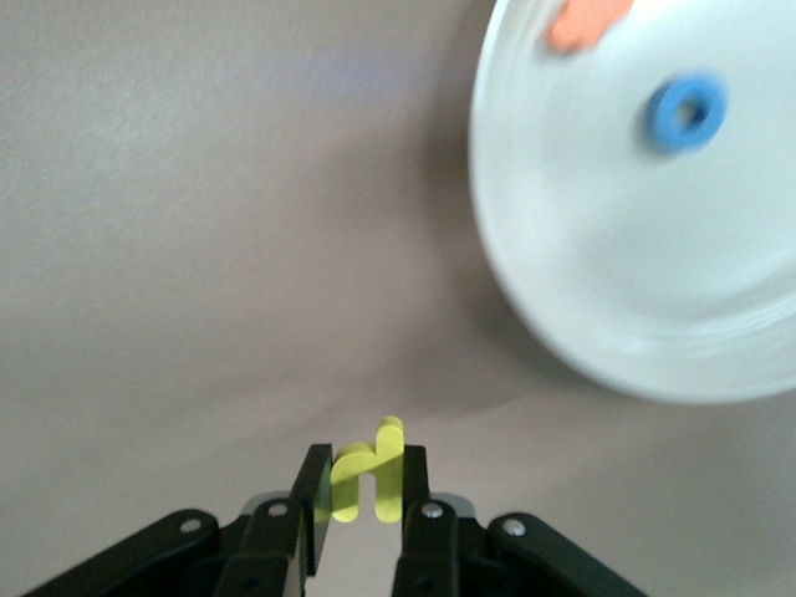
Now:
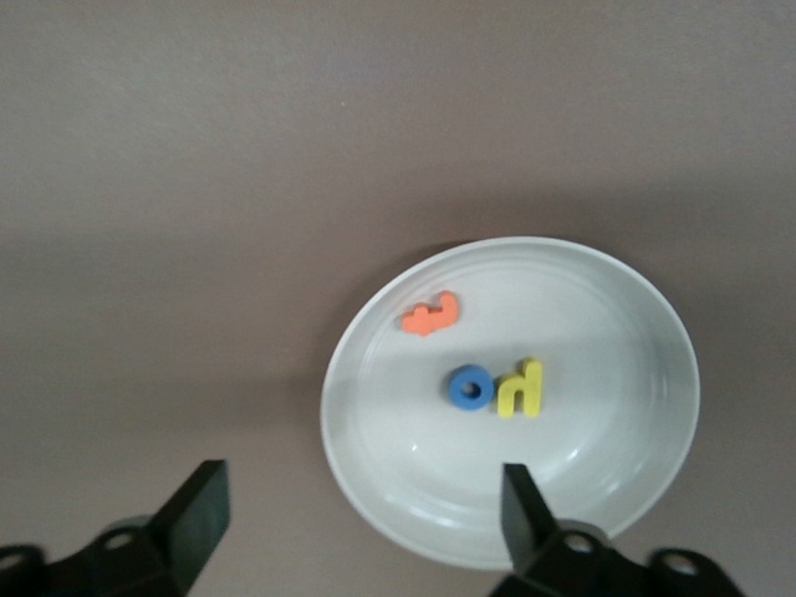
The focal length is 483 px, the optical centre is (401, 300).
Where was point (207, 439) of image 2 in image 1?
[314, 358]
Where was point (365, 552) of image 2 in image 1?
[581, 447]
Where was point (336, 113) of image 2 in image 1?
out of view
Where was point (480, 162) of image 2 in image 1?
out of view
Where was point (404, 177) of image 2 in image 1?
out of view
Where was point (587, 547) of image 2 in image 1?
on the gripper
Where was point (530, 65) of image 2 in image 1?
out of view
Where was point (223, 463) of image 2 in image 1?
on the gripper
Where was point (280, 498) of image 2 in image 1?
[442, 408]
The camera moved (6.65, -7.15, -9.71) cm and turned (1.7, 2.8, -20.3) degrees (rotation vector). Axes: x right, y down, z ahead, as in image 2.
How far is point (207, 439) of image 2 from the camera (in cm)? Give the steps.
Match in image 1: (314, 358)
Lens distortion: small
Without the rotation = (314, 358) rotated by (-1.7, -2.8, 20.3) degrees = (272, 335)
Parallax in y = 335 - 439 = -104 px
Pixels from centre = 335 - 300 = 35 px
Depth = (focal length · move down - pixels from centre · move ahead) / parallax = (483 · (-7.15) - 35 · (-9.71)) / (-104) = (-3453.45 - (-339.85)) / (-104) = -3113.6 / (-104) = 29.9 cm
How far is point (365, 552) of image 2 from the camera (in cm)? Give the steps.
Match in image 1: (581, 447)
Lens distortion: small
Without the rotation = (581, 447) rotated by (-1.7, -2.8, 20.3) degrees = (493, 510)
Parallax in x = 493 - 365 = 128 px
Pixels from centre = 493 - 401 = 92 px
Depth = (focal length · move right - pixels from centre · move ahead) / parallax = (483 · 6.65 - 92 · (-9.71)) / 128 = (3211.95 - (-893.32)) / 128 = 4105.27 / 128 = 32.1 cm
